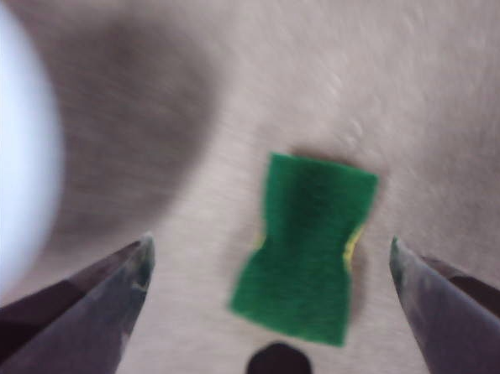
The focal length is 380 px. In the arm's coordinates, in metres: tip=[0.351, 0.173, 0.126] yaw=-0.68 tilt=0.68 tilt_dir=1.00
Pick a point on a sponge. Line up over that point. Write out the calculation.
Sponge: pixel (293, 287)
Going straight down, the gripper lands at: (284, 263)
Gap right in the picture ≈ 0.005 m
Gap up in the picture ≈ -0.013 m
Picture right, in the arm's axes = (cos(yaw), sin(yaw)) = (cos(-0.68), sin(-0.68)) = (0.778, -0.629)
Picture up, in the arm's axes = (-sin(yaw), cos(yaw)) = (0.629, 0.778)
Move = gap right * picture right + gap up * picture up = 0.005 * (0.778, -0.629) + (-0.013) * (0.629, 0.778) = (-0.004, -0.013) m
Target = tip + move = (0.351, 0.173) + (-0.004, -0.013) = (0.347, 0.160) m
Distance to move = sqrt((-0.004)^2 + (-0.013)^2) = 0.014 m
Lined up before the move (within 0.02 m)? 0.014 < 0.02, so yes
